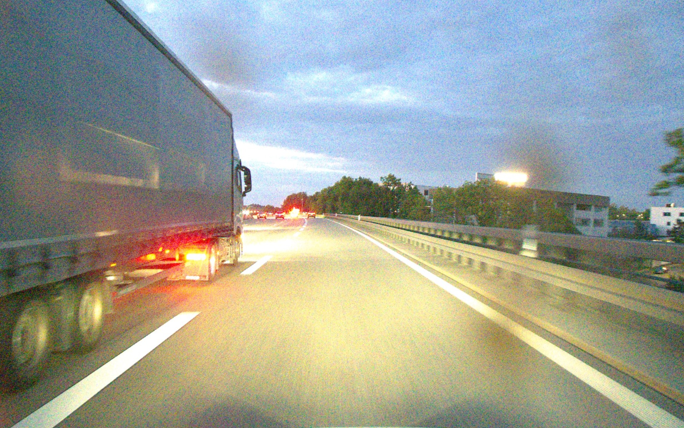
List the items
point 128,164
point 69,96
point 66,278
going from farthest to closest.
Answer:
point 128,164 > point 66,278 > point 69,96

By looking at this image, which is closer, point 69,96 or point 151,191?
point 69,96

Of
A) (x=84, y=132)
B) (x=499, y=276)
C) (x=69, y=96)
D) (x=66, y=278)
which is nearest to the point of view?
(x=69, y=96)

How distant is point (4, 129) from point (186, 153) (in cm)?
575

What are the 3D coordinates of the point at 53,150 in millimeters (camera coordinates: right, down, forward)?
(-2636, -552, 5345)

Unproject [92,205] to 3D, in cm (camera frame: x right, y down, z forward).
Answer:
(-266, -8, 623)

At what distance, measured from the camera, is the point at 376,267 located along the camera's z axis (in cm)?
1570

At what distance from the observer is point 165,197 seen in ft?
29.8

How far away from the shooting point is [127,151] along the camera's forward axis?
23.9ft

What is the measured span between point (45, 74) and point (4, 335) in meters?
2.17

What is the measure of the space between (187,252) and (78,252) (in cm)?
529

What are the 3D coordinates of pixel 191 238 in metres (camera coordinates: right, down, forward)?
(-2.78, 0.43, 10.78)

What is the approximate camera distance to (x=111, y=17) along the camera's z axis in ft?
22.3

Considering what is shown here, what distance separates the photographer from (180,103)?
10.2m

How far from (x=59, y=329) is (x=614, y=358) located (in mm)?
5532

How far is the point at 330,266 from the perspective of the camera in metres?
16.0

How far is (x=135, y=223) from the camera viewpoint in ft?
24.9

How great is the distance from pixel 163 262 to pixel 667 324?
8.50 m

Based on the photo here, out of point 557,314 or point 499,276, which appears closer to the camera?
point 557,314

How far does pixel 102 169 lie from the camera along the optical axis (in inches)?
256

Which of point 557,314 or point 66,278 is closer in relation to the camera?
point 66,278

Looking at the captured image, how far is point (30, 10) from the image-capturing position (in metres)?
4.98

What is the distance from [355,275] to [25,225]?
31.2ft
